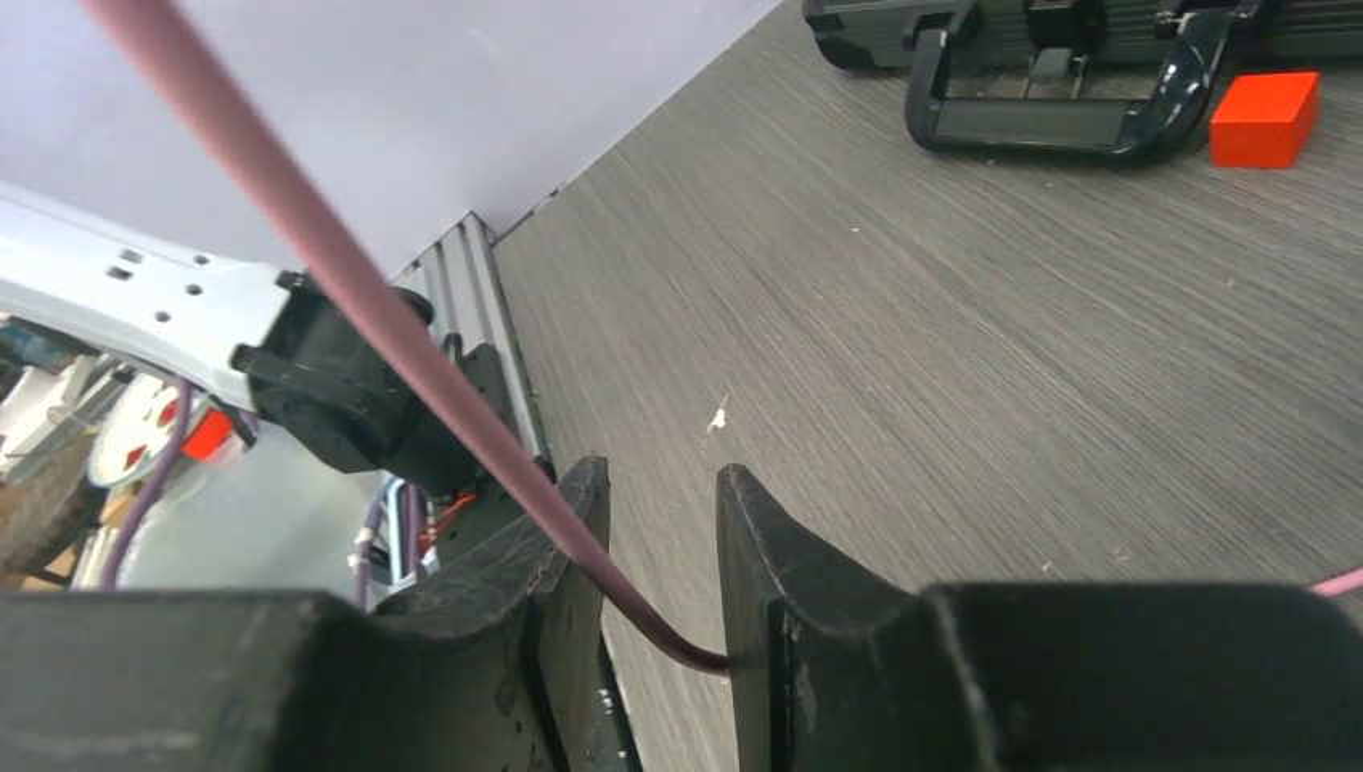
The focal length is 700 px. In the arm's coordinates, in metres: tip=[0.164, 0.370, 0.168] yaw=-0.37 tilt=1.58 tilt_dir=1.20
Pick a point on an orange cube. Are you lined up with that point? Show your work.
Orange cube: at (1265, 113)
Where the gripper would land if lowered vertically: (885, 680)
Gap right in the picture ≈ 0.191 m
Gap up in the picture ≈ 0.163 m
Picture right, in the arm's axes = (cos(yaw), sin(yaw)) = (cos(-0.37), sin(-0.37)) = (0.932, -0.362)
Picture up, in the arm's axes = (-sin(yaw), cos(yaw)) = (0.362, 0.932)
Move = gap right * picture right + gap up * picture up = 0.191 * (0.932, -0.362) + 0.163 * (0.362, 0.932) = (0.237, 0.083) m
Goal = tip + move = (0.164, 0.370) + (0.237, 0.083) = (0.401, 0.453) m
Distance to move = sqrt(0.237^2 + 0.083^2) = 0.251 m
Lined up (within 0.02 m)? 0.251 >= 0.02, so no
